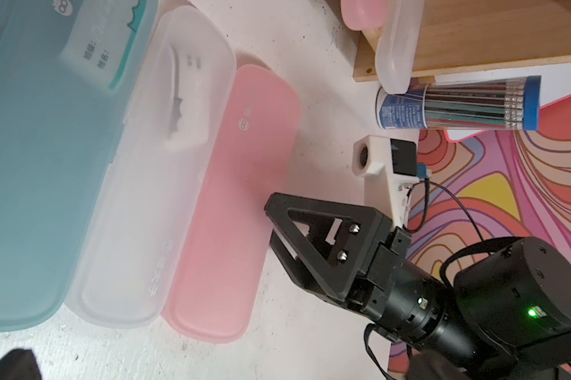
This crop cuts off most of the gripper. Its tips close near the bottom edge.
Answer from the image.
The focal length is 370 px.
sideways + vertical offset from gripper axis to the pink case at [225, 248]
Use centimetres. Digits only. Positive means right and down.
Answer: [-0.6, 11.6]
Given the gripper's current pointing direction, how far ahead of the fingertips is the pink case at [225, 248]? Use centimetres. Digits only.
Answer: 19.0
